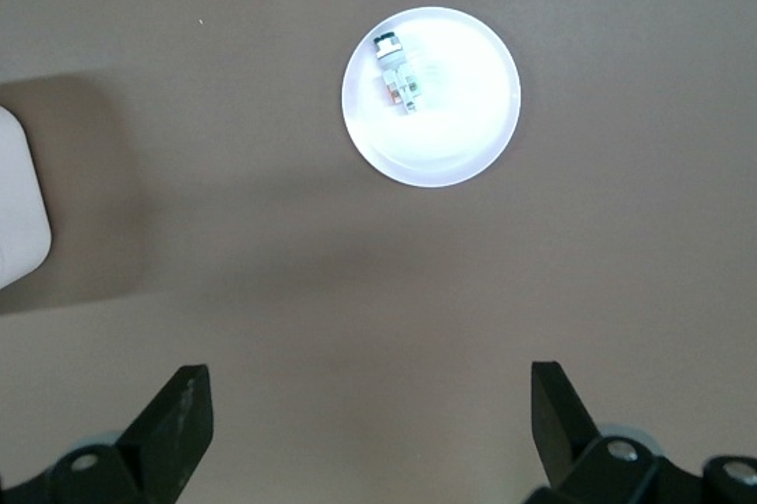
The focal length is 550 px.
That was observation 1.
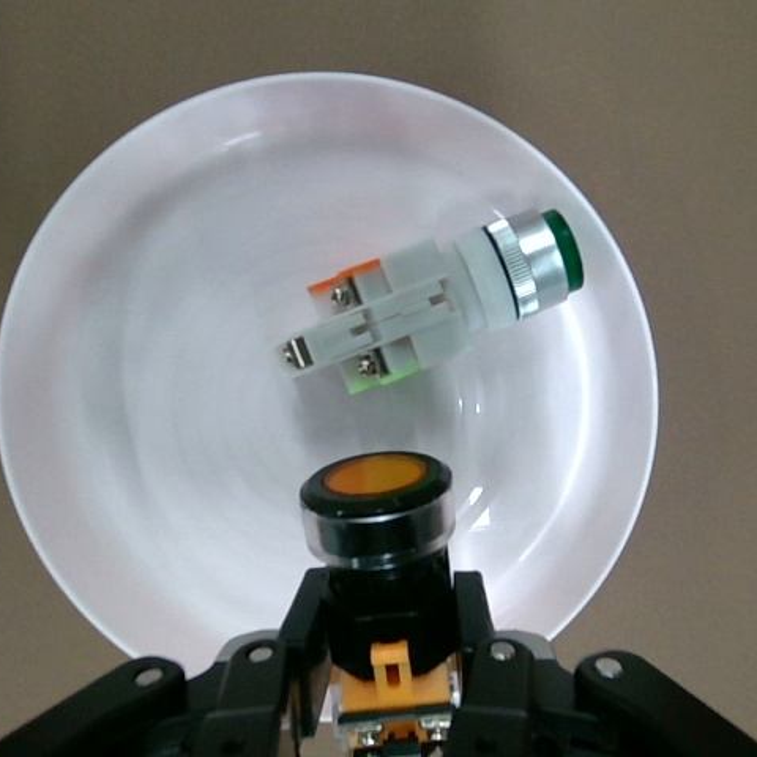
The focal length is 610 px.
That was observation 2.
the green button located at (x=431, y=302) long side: 8.0 centimetres
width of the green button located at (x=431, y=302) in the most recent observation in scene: 2.8 centimetres
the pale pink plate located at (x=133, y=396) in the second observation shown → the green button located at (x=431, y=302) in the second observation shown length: 9.9 centimetres
